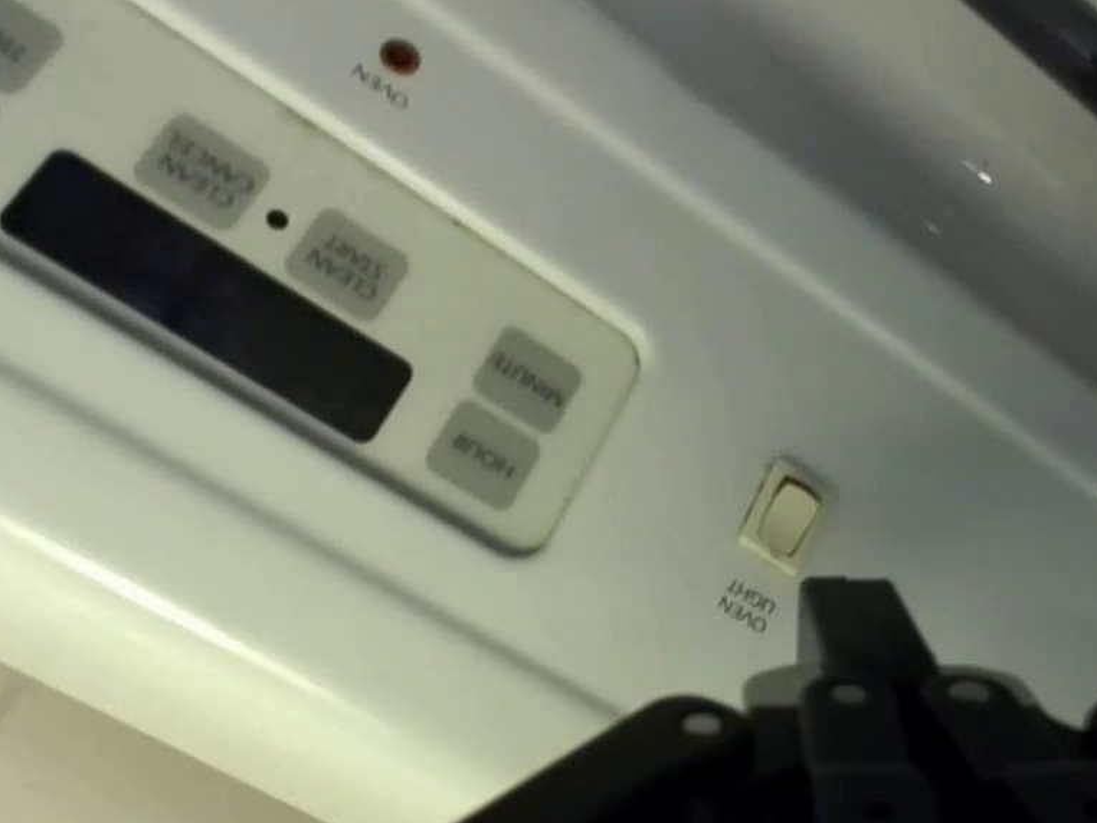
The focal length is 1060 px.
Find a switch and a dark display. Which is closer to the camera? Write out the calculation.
Switch: at (779, 531), depth ≈ 22.2 cm
Dark display: at (75, 215), depth ≈ 18.4 cm
Depths: 18.4 < 22.2
Answer: dark display
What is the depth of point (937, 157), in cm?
34.2
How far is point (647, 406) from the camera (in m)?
0.217
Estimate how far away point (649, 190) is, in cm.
22.5
